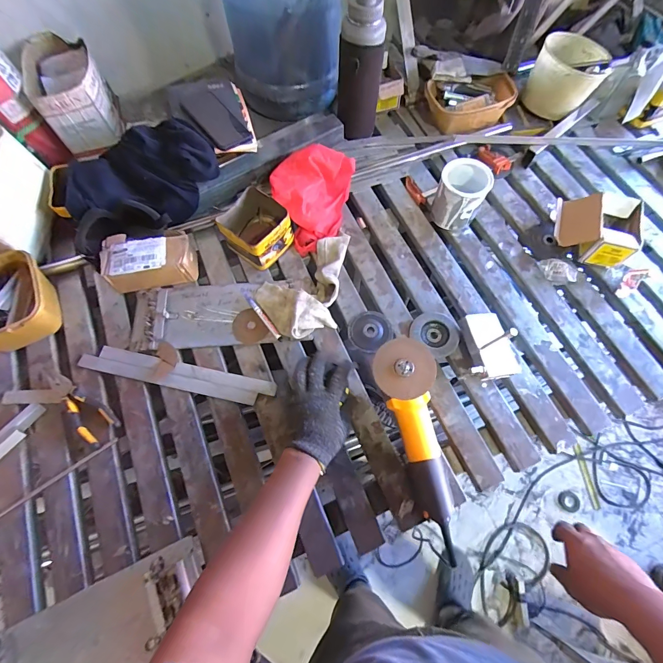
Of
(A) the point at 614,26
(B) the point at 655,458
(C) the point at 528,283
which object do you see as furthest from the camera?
(B) the point at 655,458

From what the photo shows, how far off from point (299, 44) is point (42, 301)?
72.9 cm

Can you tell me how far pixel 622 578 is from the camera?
1.390ft

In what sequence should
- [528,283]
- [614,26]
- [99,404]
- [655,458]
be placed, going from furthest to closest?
[655,458], [614,26], [528,283], [99,404]

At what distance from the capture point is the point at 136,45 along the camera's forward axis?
843 mm

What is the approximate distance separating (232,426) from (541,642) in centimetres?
136.6

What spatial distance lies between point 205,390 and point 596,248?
0.822m

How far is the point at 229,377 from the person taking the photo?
2.218 ft

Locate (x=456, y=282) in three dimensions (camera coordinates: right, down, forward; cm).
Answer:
(26.3, -10.3, 74.2)

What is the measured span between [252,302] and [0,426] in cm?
48.8

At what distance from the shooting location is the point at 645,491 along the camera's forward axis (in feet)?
4.533

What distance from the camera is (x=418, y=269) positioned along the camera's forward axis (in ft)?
2.476

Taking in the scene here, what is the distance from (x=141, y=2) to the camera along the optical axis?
79.4 centimetres

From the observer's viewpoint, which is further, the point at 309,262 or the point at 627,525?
the point at 627,525

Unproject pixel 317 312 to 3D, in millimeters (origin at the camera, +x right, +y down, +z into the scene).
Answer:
(-27, -38, 691)

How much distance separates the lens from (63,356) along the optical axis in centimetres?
68.7

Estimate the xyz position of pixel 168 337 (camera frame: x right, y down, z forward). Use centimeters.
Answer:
(-32.4, 1.1, 69.9)

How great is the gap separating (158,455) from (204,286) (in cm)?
33.8

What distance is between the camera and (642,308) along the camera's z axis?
0.709 m

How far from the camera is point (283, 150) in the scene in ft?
2.626

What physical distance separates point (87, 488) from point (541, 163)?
118.7 centimetres

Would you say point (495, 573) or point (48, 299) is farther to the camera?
point (495, 573)

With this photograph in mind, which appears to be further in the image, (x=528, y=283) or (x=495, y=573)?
(x=495, y=573)
